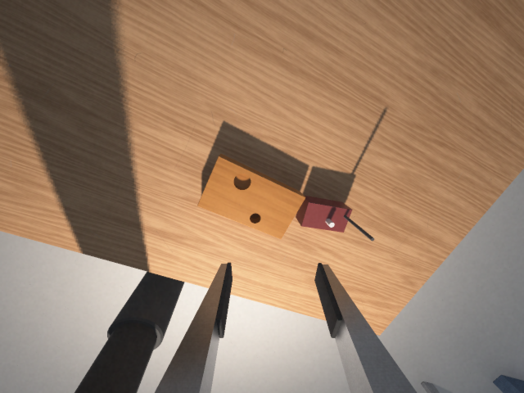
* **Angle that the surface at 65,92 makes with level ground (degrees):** 0 degrees
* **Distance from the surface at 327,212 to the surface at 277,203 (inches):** 2.9 in
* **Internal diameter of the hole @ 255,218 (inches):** 0.6 in
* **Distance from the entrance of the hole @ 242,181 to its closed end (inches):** 0.3 in
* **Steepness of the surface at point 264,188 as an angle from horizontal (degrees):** 0 degrees
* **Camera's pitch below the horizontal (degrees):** 70 degrees
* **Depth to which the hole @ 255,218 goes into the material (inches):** 0.6 in
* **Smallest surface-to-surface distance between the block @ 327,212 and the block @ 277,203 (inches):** 0.2 in
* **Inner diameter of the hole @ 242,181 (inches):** 0.9 in
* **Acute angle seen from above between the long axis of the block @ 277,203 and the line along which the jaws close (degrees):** 26 degrees
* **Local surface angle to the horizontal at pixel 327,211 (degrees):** 0 degrees
